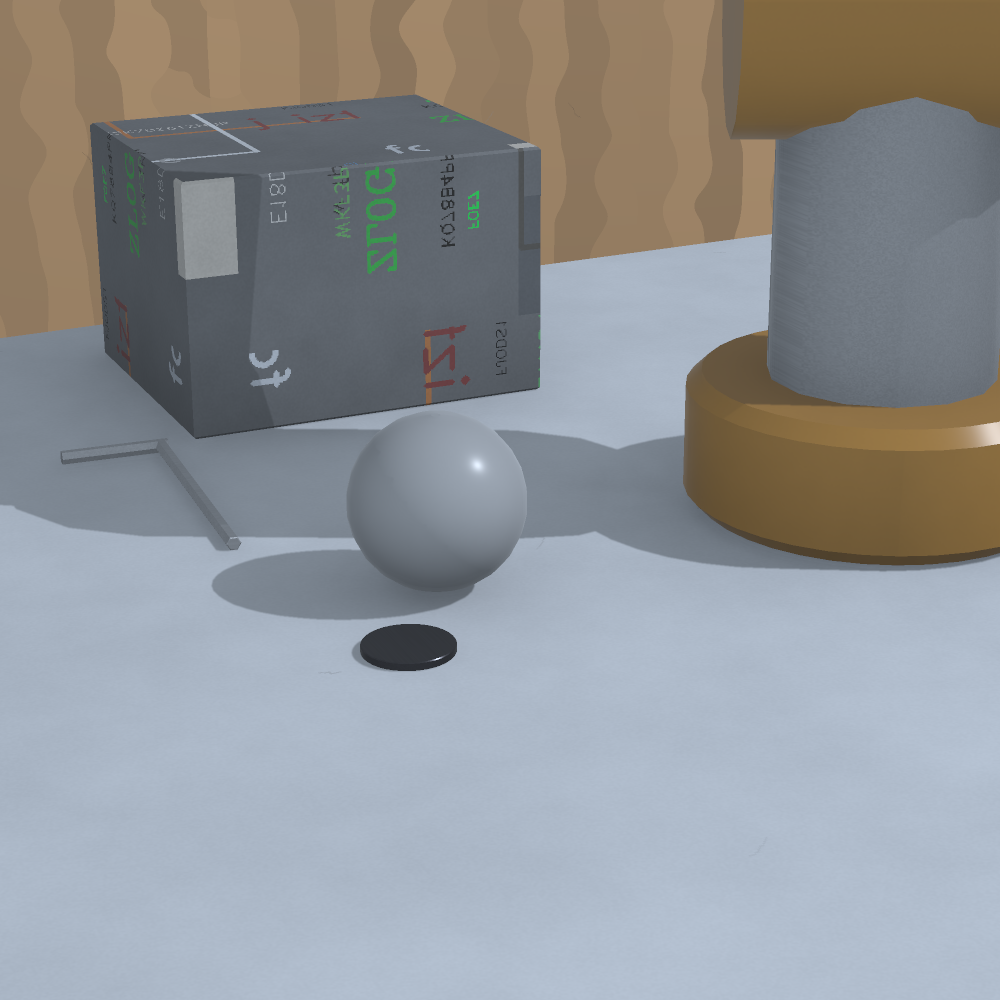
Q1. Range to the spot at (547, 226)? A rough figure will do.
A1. 1213 mm.

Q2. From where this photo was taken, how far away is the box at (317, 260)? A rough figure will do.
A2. 644 mm.

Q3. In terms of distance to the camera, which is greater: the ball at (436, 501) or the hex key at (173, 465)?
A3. The hex key.

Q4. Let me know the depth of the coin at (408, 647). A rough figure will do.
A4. 507 mm.

